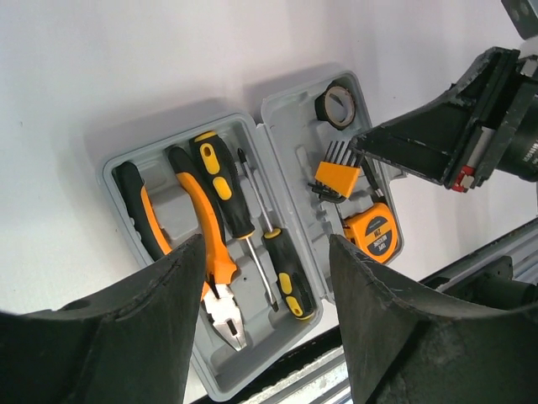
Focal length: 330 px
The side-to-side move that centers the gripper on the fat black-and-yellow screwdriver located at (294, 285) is 22 mm to the right.
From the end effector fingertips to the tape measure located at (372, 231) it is 207 mm.
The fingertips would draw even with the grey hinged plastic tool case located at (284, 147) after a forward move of 145 mm.
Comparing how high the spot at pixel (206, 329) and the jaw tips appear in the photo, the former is lower.
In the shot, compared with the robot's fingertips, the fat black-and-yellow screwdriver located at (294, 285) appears lower.
